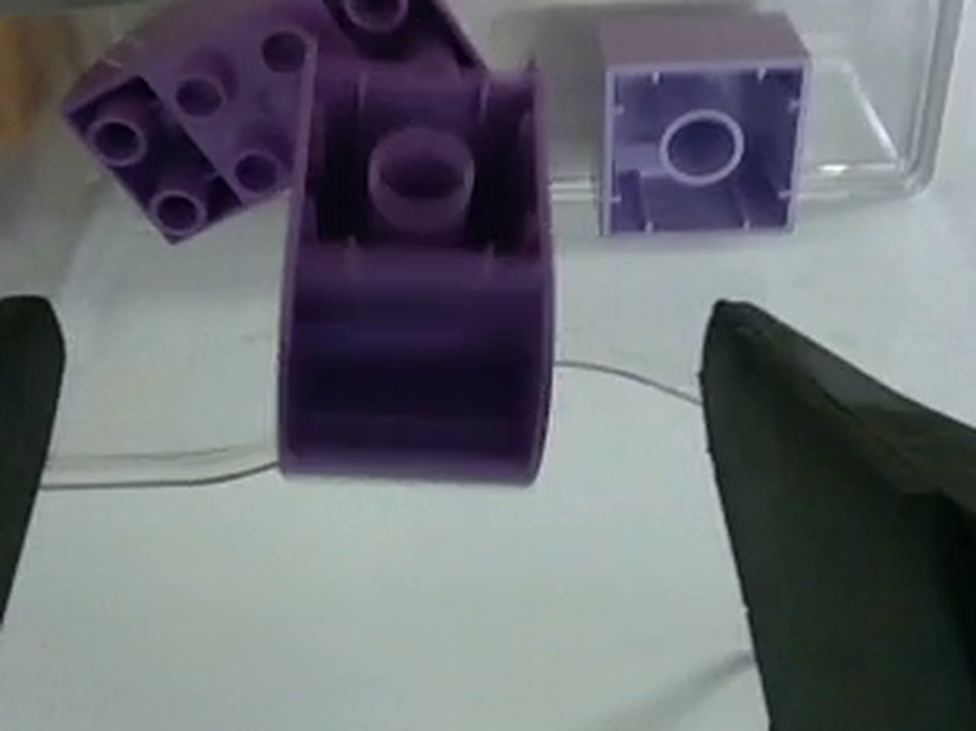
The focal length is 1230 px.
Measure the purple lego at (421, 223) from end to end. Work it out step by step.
Real size ≈ 5.6 cm
Endpoints: (411, 475), (428, 70)
Size in the image = √((428 - 411)² + (475 - 70)²) = 405 px
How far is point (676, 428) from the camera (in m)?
0.260
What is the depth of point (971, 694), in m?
0.077
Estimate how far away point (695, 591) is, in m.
0.286
